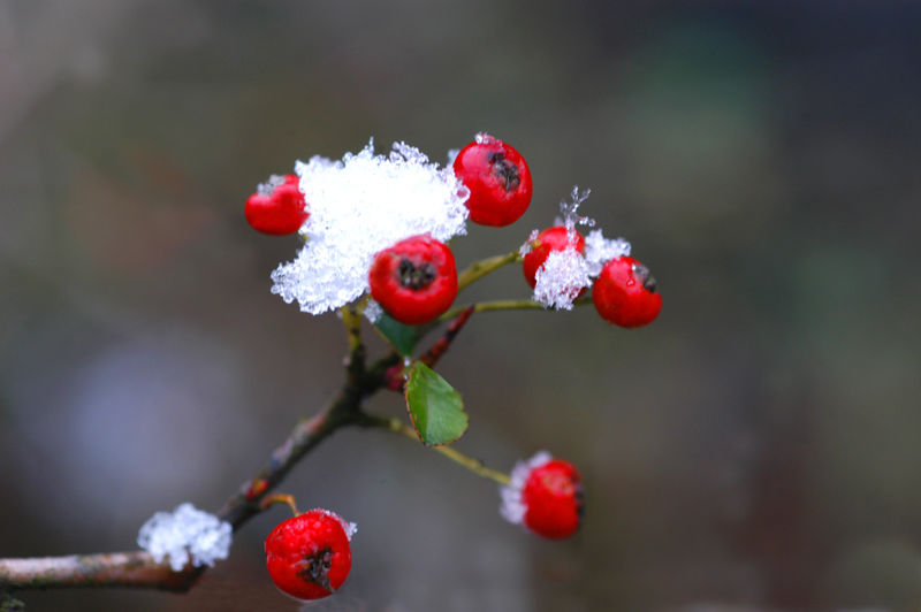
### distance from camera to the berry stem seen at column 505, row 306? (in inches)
2.6 inches or so.

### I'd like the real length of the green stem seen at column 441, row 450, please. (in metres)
0.016 metres, roughly.

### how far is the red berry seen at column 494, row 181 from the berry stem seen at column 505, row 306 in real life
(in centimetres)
Just about 1.3 centimetres.

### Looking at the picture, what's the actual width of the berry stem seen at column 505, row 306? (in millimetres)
I'd say 1 millimetre.

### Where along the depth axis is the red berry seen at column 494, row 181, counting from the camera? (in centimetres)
That's 5.7 centimetres.

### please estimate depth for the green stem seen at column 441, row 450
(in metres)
Looks like 0.069 metres.

